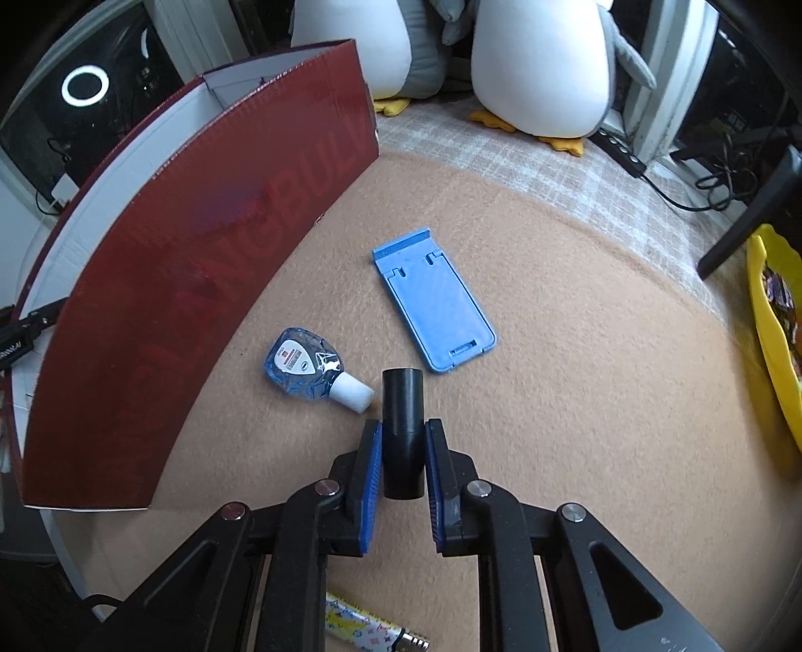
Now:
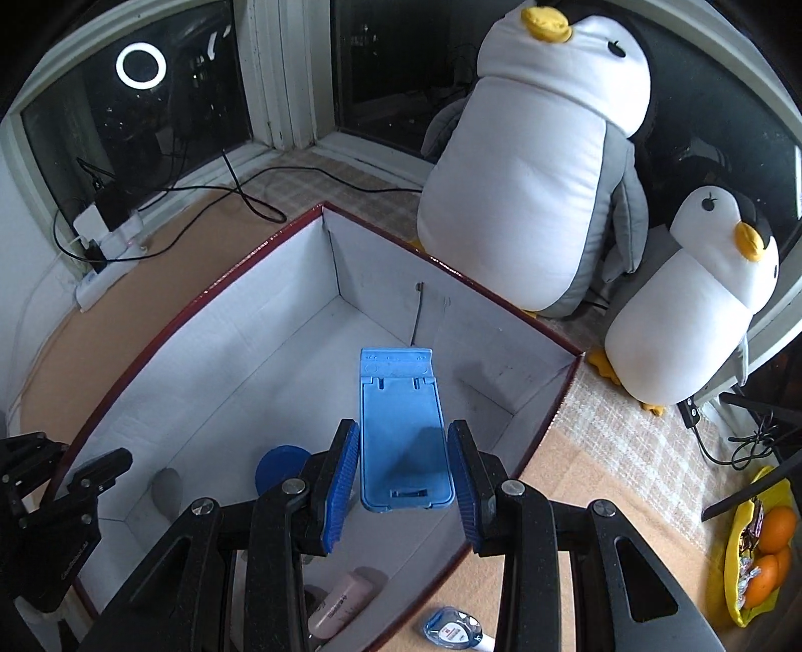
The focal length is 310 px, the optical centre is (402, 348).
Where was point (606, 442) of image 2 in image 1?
[503, 168]
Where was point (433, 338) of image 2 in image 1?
hidden
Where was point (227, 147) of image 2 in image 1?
[167, 105]
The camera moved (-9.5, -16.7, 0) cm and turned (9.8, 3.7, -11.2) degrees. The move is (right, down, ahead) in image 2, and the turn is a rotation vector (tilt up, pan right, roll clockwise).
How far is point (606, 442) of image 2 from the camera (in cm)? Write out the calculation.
Same point in image 1: (503, 168)
Lens distortion: too large to triangulate
Depth ~ 22.1 cm
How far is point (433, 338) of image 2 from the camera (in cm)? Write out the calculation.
Same point in image 1: hidden, so can't triangulate
Depth ~ 22.5 cm
